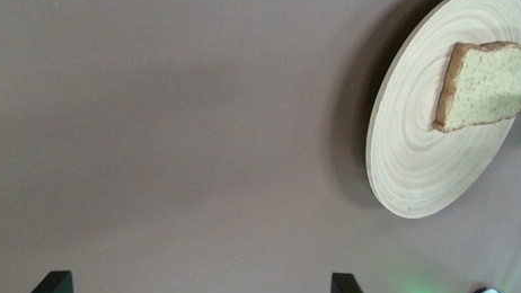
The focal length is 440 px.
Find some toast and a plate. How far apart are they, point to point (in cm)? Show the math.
Toast: pixel (485, 83), depth ≈ 54.6 cm
Plate: pixel (417, 158), depth ≈ 57.5 cm
Difference across the image ≈ 12.0 cm
Depth difference = 57.5 - 54.6 = 2.9 cm
Total distance = √(difference across the image² + depth difference²) = √(12.0² + 2.9²) = 12.3 cm
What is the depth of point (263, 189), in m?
0.476
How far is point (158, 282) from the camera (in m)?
0.447
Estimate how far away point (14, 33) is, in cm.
29.7
